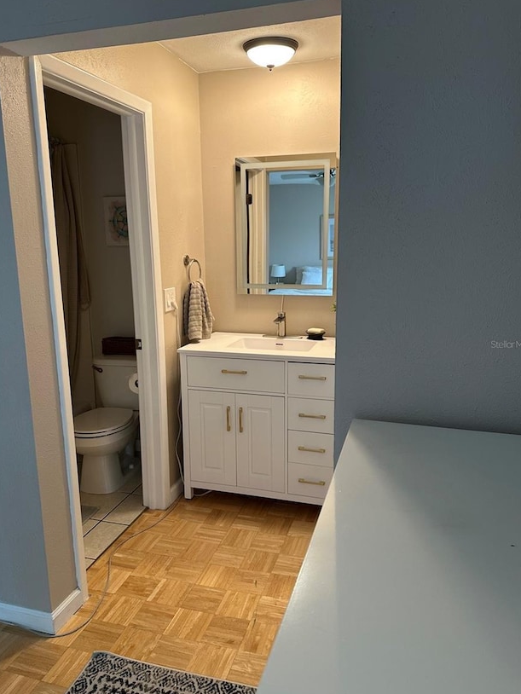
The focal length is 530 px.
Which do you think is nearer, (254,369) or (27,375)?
(27,375)

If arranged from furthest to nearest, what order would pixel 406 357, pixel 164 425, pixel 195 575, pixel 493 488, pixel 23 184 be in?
1. pixel 164 425
2. pixel 195 575
3. pixel 23 184
4. pixel 406 357
5. pixel 493 488

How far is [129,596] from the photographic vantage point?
220 centimetres

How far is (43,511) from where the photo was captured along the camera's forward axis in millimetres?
1907

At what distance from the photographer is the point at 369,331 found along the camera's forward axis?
139cm

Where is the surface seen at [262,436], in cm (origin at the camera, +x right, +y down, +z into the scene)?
(1, 47, 280)

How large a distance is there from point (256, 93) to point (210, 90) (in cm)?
28

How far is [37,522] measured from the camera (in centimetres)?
191

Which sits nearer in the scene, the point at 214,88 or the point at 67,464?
the point at 67,464

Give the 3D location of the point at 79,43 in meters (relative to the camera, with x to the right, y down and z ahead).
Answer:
(-0.53, -0.89, 1.55)

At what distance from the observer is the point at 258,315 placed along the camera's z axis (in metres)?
3.22

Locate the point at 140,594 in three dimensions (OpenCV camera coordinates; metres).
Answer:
(-0.50, 1.03, 2.22)

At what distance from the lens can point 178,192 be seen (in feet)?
9.42

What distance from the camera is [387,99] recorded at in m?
1.27

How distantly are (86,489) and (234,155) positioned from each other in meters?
2.14

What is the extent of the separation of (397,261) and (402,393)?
1.14 ft

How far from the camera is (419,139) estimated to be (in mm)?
1262

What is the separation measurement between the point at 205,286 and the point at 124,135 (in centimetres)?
102

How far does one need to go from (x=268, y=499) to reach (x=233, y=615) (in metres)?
0.96

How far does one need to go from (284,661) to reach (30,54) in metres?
1.82

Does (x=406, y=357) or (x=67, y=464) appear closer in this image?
(x=406, y=357)

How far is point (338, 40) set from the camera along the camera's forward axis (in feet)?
8.37

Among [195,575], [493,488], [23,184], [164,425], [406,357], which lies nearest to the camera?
[493,488]
